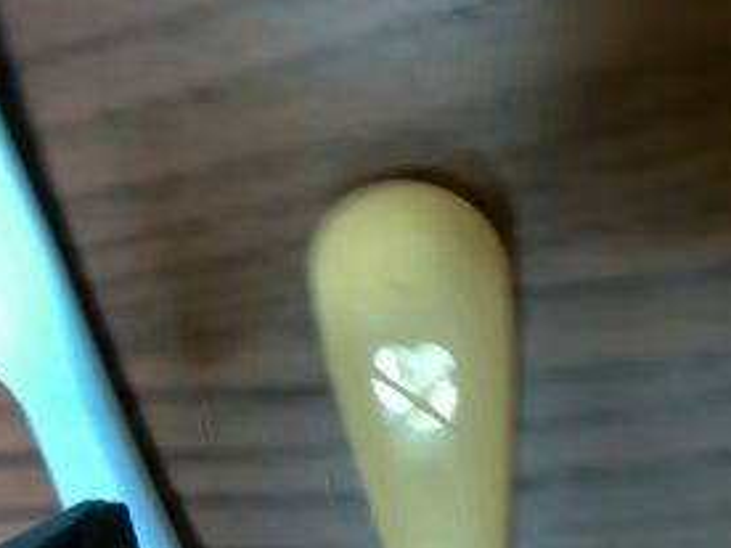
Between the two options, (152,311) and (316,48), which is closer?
(316,48)

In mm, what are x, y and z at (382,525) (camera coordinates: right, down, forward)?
(3, 35, 122)

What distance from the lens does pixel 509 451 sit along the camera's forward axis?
4.43 inches

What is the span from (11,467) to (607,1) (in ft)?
0.338

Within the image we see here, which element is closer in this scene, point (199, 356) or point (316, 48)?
point (316, 48)

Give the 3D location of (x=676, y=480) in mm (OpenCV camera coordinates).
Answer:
(41, 28, 110)

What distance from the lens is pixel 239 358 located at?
116 millimetres

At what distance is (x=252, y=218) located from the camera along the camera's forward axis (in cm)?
10.6

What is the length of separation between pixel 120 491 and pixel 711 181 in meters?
0.089

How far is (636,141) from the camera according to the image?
9.1 cm

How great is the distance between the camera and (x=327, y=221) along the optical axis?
0.104 meters

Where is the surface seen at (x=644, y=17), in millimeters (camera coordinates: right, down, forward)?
(29, -27, 85)

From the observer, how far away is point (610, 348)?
10.3cm

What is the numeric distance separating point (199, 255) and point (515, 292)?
0.126ft

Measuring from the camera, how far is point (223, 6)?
0.312 feet

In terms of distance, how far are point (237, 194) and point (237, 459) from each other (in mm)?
39

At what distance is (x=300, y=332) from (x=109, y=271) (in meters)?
0.024

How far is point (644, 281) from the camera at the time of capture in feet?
0.322

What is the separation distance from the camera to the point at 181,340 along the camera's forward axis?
0.381 ft
